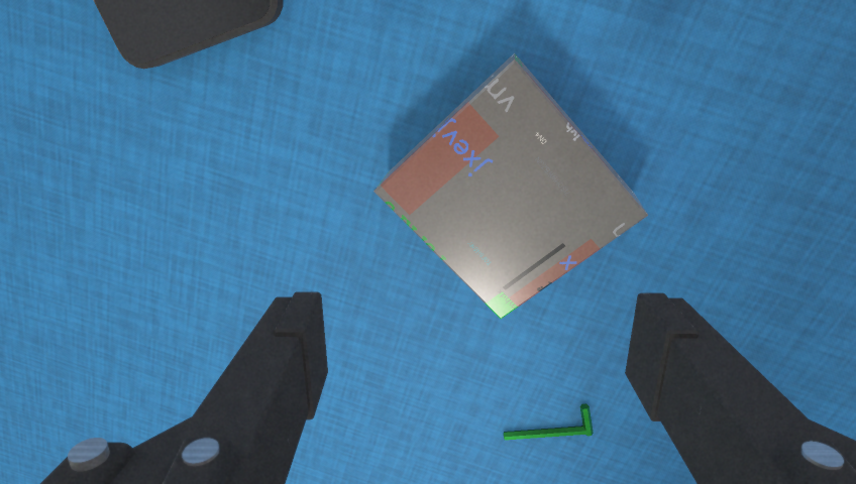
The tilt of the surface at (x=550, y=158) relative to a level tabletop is 0°.
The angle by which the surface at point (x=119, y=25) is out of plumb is 90°.
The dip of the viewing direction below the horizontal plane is 65°.
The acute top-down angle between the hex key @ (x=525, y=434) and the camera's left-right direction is 14°.
